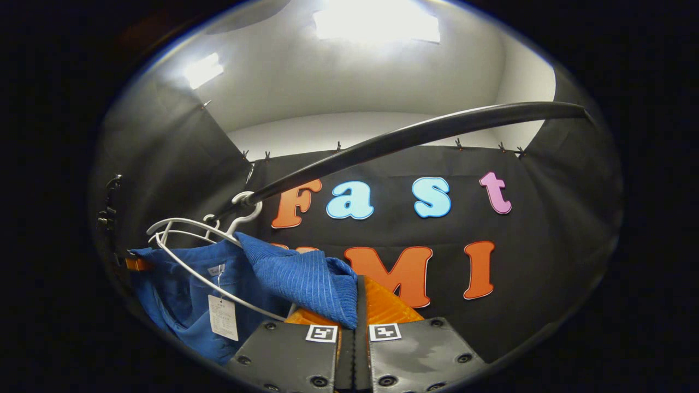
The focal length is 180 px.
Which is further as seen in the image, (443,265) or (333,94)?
(333,94)

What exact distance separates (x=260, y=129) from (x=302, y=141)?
2.727 feet

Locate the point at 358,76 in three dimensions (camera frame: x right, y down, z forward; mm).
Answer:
(69, -1438, 1364)

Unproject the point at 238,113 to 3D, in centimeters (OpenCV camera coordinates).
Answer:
(-152.0, -132.4, 170.8)

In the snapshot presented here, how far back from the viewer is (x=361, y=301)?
0.095 meters

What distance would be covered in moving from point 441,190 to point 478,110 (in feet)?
2.592

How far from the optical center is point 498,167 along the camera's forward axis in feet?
2.618

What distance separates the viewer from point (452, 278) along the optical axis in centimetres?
57.0

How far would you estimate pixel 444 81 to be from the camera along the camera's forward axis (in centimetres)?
125.0

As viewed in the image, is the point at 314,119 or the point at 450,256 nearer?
the point at 450,256

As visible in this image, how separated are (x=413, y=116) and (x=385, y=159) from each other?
1.231 meters

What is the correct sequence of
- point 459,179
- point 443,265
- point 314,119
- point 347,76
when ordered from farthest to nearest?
point 314,119
point 347,76
point 459,179
point 443,265

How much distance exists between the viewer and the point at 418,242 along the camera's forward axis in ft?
2.257

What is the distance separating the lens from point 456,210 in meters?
0.725

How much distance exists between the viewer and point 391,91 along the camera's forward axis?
152.8 centimetres

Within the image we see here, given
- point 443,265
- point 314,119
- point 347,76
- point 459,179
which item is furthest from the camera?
point 314,119

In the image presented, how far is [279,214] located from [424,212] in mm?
721

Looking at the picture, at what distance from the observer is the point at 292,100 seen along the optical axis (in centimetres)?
166.1

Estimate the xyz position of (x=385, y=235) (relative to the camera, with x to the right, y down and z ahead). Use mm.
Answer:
(146, 171, 729)

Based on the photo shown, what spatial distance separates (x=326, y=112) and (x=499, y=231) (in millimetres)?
2155

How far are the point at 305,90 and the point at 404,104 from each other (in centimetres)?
115.3

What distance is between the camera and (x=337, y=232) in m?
0.773

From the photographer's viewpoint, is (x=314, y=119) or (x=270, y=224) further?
(x=314, y=119)
